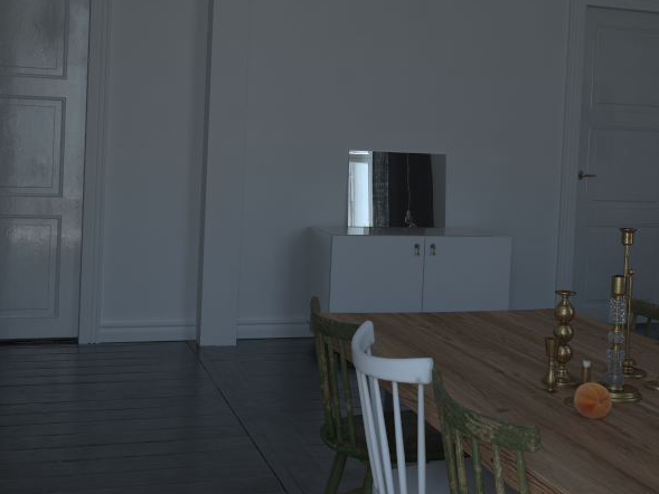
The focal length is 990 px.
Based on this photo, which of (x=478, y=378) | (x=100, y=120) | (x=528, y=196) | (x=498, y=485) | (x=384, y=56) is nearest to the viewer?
(x=498, y=485)

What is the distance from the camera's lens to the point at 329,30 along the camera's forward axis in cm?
638

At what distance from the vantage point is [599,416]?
2.28 meters

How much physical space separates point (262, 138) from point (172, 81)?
667mm

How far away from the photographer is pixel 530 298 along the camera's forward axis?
7020 mm

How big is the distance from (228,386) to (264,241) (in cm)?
140

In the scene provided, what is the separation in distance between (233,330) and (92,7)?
2.15 meters

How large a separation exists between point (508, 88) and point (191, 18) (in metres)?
2.23

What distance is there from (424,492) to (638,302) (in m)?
1.37

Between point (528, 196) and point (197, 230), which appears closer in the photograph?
point (197, 230)

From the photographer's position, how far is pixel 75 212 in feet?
20.1

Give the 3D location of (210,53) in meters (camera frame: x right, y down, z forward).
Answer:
(-0.73, -1.19, 6.02)

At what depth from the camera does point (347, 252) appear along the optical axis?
600cm

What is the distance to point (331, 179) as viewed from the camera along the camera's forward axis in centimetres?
650

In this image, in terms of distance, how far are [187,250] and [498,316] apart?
3133 mm

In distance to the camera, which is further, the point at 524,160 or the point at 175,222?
the point at 524,160

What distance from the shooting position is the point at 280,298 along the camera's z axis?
651 centimetres

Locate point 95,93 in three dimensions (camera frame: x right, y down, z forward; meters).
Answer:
(-1.41, -0.93, 6.00)

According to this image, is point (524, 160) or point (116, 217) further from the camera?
point (524, 160)

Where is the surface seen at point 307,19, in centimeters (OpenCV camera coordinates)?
(-15, -148, 632)

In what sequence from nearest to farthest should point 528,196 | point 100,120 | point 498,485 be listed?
1. point 498,485
2. point 100,120
3. point 528,196

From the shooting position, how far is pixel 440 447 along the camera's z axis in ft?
9.61

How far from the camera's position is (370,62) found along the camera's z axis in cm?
648
